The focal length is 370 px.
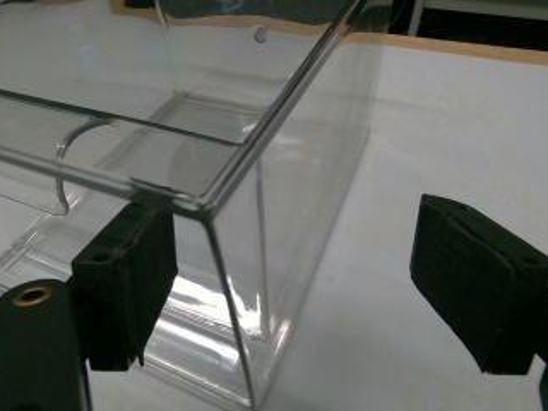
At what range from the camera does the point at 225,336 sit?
0.160 m

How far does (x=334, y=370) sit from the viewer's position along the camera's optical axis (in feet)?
0.487

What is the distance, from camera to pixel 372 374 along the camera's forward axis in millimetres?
147

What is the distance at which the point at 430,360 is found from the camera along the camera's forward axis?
150 millimetres

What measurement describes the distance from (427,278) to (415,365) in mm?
75

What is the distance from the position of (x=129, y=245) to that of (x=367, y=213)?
15.6 centimetres

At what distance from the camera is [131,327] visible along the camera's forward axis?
6.9cm

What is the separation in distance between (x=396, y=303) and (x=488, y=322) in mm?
97

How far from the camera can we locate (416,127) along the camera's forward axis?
0.257 meters

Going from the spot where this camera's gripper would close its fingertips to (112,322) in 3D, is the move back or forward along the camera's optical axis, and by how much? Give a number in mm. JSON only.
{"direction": "back", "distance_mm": 45}

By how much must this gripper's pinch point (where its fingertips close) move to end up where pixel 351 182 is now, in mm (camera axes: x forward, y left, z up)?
(109, -40, 20)

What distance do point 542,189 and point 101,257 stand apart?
236 millimetres

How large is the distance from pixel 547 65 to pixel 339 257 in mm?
270

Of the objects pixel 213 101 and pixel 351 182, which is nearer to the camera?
pixel 351 182

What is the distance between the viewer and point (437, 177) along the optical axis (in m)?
0.223

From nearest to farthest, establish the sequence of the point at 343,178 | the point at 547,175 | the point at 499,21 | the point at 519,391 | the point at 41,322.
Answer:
the point at 41,322 → the point at 519,391 → the point at 343,178 → the point at 547,175 → the point at 499,21

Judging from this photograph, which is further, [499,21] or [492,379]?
[499,21]

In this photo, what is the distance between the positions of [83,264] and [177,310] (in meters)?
0.111

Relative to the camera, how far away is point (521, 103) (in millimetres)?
274

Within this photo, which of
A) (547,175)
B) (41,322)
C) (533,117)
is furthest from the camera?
(533,117)

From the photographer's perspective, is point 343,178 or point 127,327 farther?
point 343,178

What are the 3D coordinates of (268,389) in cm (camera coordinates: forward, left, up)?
(14.4, 0.2, -7.1)

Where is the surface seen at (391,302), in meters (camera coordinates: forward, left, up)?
(0.169, -0.053, -0.043)

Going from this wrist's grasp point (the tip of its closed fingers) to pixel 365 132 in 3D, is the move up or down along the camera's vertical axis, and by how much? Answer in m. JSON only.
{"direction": "up", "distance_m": 0.051}

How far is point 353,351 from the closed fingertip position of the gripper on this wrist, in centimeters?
7.3

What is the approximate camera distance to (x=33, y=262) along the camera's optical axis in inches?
7.33

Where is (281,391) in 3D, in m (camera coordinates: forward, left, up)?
(0.144, -0.003, -0.072)
